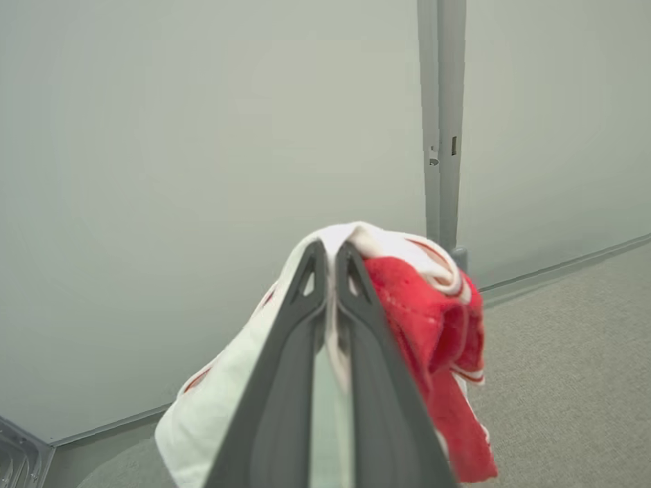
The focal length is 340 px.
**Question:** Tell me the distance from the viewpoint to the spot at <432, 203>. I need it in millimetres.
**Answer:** The distance between the camera and the spot at <432, 203> comes out to 628 millimetres.

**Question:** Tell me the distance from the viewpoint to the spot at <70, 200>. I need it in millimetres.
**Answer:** The distance between the camera and the spot at <70, 200> comes out to 460 millimetres.

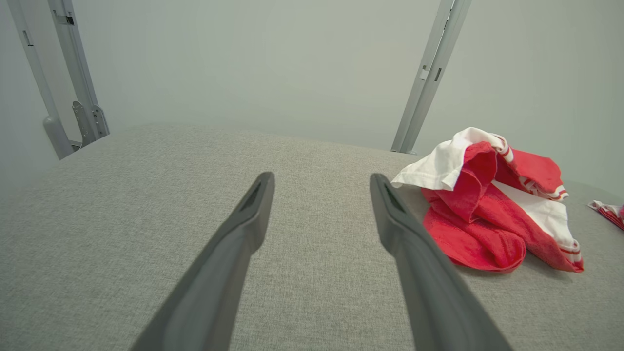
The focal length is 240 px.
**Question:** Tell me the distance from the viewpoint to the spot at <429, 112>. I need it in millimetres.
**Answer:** The distance between the camera and the spot at <429, 112> comes out to 713 millimetres.

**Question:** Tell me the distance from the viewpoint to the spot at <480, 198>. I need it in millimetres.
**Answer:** The distance between the camera and the spot at <480, 198> comes out to 254 millimetres.

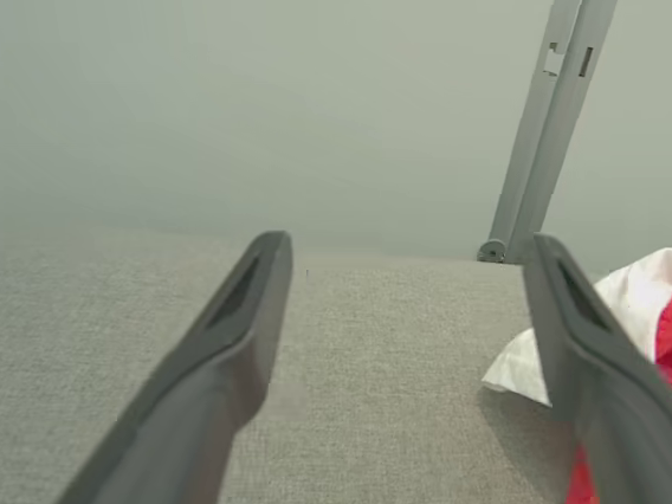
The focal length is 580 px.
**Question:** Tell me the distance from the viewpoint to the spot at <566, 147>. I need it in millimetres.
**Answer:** The distance between the camera and the spot at <566, 147> comes out to 703 millimetres.

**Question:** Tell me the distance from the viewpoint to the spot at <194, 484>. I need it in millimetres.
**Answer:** The distance between the camera and the spot at <194, 484> comes out to 69 millimetres.

